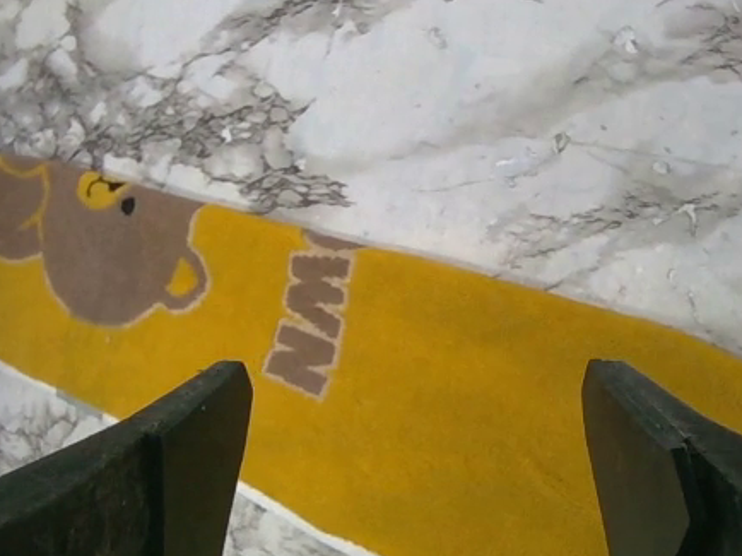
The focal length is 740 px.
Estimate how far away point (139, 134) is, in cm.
41.8
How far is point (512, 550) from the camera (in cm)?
28.0
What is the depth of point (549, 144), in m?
0.293
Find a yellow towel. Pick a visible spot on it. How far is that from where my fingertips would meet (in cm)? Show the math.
Where the fingertips would meet: pixel (417, 374), depth ≈ 14.9 cm
Yellow towel: pixel (412, 358), depth ≈ 30.9 cm
Forward = object depth - fingertip depth = 30.9 - 14.9 = 16.0 cm
Right of the fingertips ≈ -0.9 cm
Down from the fingertips ≈ 1.3 cm
Total distance = √(forward² + right² + down²) = √(16.0² + (-0.9)² + 1.3²) = 16.1 cm
